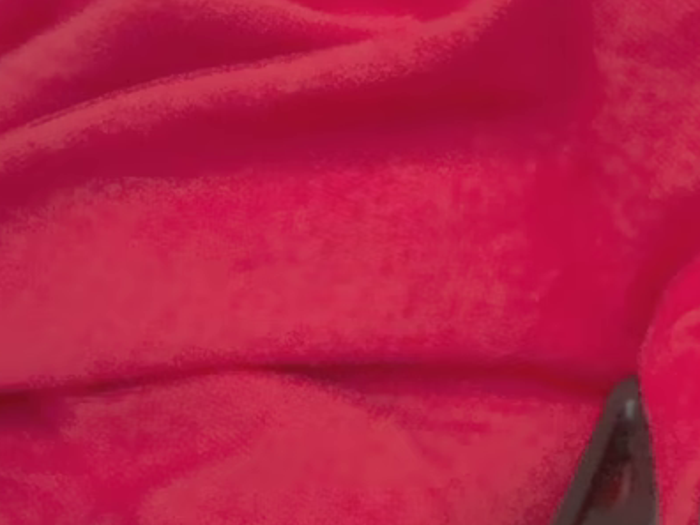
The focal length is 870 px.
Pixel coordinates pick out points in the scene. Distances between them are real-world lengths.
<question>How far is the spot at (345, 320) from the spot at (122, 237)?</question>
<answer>1.4 inches</answer>
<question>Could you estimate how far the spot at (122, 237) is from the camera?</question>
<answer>5.3 inches</answer>
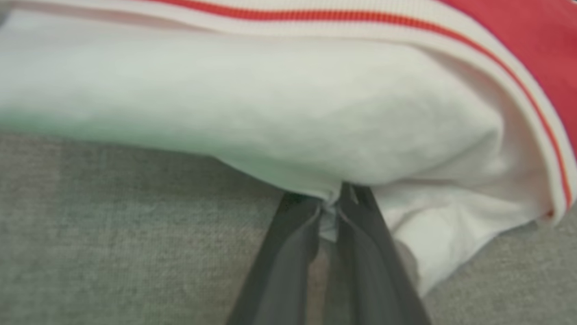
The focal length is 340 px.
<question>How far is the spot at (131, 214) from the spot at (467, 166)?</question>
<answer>3.2 inches</answer>
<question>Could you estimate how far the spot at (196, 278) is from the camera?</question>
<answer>3.1 inches</answer>
